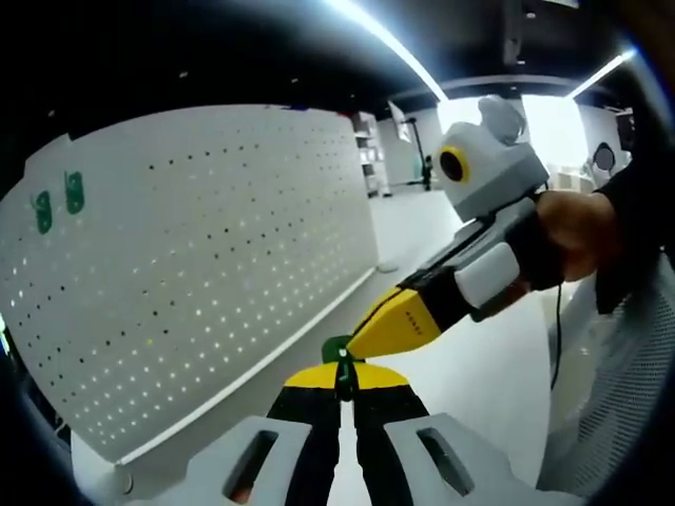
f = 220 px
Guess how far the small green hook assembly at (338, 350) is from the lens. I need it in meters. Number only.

0.120

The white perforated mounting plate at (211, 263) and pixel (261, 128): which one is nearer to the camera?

white perforated mounting plate at (211, 263)

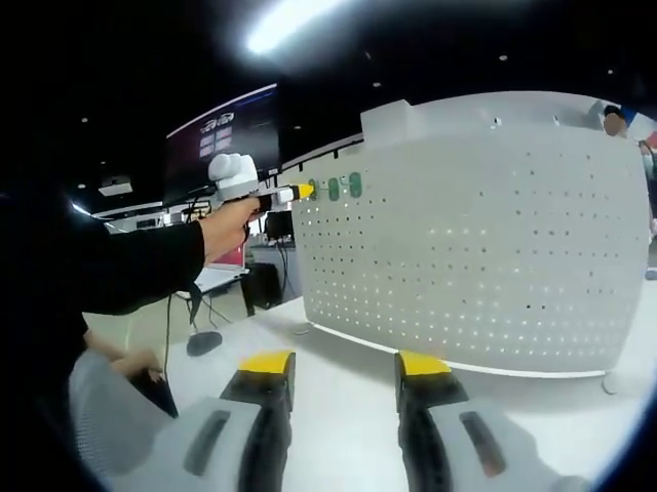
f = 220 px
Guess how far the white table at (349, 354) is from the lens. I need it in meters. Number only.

0.395

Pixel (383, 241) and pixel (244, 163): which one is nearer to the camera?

pixel (244, 163)

